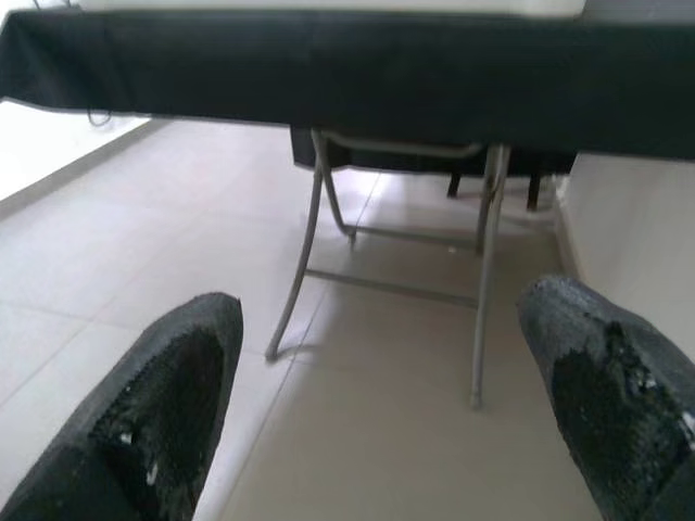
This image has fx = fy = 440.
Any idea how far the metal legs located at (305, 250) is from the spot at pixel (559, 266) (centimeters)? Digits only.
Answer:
70.7
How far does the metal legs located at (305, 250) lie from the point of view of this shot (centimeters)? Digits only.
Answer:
109.4
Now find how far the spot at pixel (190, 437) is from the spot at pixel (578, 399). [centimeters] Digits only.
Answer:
6.8
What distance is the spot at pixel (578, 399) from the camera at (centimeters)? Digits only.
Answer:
7.8
